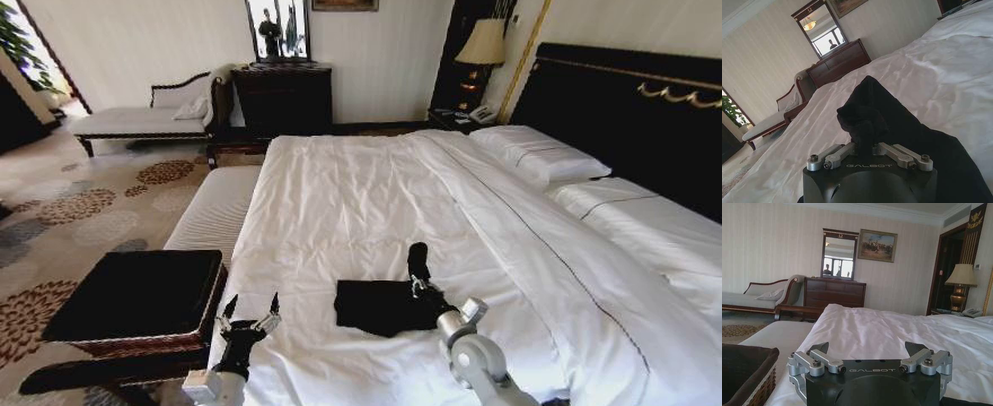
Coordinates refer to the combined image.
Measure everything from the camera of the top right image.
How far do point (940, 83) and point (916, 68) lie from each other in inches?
9.37

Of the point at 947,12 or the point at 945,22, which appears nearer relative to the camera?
the point at 945,22

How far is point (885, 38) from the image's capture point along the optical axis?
3319mm

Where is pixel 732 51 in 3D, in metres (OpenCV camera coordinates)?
(-2.633, -1.093, 3.510)

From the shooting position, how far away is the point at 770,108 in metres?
3.959

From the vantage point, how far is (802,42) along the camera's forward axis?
3401mm

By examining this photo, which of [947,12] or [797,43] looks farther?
[797,43]

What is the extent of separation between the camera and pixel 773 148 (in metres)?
0.734

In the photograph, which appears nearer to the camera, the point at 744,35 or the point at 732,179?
the point at 732,179

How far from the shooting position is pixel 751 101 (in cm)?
390.1

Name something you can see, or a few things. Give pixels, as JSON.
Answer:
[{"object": "clothes", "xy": [867, 114]}]

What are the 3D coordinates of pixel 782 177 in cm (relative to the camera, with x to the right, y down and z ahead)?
(-23.2, 23.6, 52.1)

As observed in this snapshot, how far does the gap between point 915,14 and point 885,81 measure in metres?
2.984

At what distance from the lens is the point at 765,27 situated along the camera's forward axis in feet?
10.892

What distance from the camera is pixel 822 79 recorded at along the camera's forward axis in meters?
3.174

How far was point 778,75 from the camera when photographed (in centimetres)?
366.8

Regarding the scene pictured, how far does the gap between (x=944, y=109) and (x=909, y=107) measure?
0.115m

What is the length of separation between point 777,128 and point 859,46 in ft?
7.418
